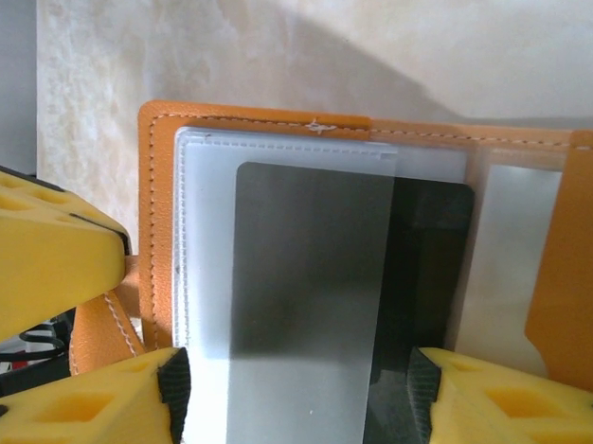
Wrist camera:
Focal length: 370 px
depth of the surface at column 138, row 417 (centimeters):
6.7
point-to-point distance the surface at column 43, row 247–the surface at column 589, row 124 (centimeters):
12.0
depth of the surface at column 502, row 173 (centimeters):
7.7
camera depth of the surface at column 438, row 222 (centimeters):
8.4
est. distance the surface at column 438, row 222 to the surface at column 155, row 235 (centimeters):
7.1
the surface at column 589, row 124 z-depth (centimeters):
6.9
